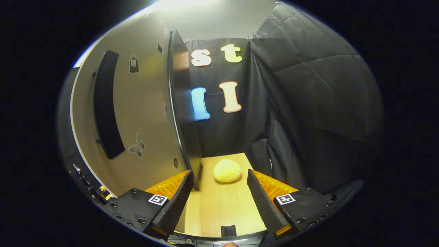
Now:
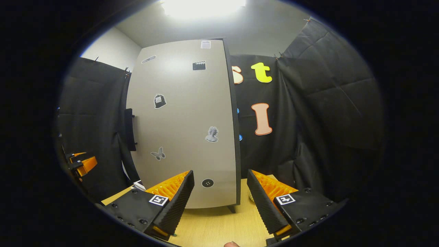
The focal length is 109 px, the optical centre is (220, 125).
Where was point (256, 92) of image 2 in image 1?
[225, 72]
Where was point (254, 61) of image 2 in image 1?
[225, 43]
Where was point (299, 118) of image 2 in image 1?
[270, 96]
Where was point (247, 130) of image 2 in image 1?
[215, 107]
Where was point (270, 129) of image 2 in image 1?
[239, 107]
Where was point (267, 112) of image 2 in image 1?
[236, 89]
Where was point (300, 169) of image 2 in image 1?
[274, 148]
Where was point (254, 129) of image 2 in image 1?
[222, 106]
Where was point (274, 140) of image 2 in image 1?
[245, 117]
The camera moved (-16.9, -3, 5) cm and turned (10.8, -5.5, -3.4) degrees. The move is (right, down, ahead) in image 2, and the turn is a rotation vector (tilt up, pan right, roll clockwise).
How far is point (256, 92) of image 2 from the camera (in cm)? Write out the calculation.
In image 1: (225, 72)
Lens distortion: too large to triangulate
Depth ≈ 89.9 cm
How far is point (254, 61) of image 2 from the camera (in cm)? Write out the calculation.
In image 1: (225, 43)
Lens distortion: too large to triangulate
Depth ≈ 90.7 cm
